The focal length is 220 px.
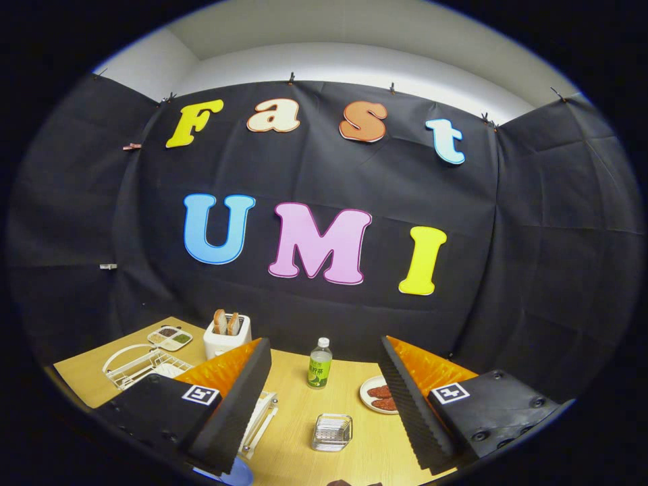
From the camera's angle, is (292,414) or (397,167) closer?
(292,414)

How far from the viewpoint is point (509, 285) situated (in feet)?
2.210

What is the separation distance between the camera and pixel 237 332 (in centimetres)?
59.1

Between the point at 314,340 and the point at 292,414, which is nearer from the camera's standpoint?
the point at 292,414

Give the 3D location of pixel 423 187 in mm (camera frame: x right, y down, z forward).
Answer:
(394, -259, 796)

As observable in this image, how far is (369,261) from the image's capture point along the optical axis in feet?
2.636

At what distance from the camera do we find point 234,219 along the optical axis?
80.3 cm

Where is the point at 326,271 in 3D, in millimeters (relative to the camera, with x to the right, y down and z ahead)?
(8, 118, 805)

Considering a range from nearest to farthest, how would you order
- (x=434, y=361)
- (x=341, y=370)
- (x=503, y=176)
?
(x=434, y=361), (x=341, y=370), (x=503, y=176)

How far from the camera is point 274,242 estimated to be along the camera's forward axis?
2.640 feet

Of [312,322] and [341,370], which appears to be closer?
[341,370]

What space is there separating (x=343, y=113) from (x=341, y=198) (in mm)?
448

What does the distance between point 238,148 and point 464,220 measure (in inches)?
39.64

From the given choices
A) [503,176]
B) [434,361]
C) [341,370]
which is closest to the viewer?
[434,361]

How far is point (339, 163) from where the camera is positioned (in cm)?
79.4

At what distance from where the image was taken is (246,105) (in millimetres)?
791

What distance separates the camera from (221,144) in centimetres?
80.0

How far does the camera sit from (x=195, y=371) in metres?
0.079

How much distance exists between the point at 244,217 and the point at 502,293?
3.716ft

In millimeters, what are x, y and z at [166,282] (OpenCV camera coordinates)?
(-747, 203, 838)

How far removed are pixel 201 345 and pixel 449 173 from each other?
127.1cm

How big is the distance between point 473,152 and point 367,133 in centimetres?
52.3

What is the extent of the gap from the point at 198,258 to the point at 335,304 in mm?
599
